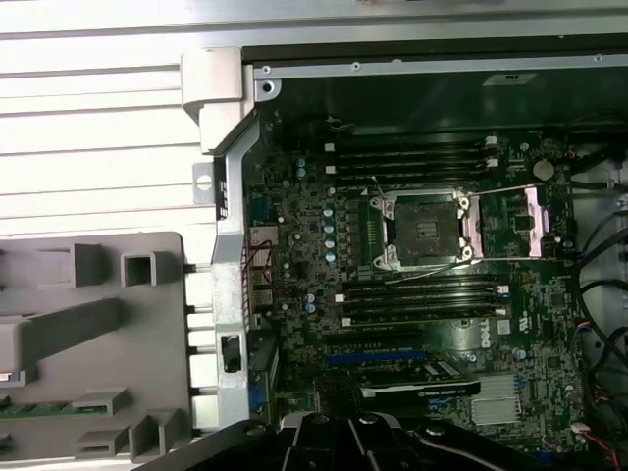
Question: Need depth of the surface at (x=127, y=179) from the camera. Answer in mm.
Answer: The camera is 380 millimetres from the surface at (x=127, y=179).

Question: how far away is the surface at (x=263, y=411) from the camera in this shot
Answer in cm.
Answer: Its depth is about 24.7 centimetres.

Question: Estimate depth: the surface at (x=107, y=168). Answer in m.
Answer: 0.380 metres from the camera.

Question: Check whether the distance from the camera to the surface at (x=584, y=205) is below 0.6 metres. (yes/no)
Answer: Yes

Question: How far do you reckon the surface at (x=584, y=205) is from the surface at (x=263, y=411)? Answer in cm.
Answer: Approximately 35.8 centimetres.

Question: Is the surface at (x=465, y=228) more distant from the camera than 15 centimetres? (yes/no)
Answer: Yes

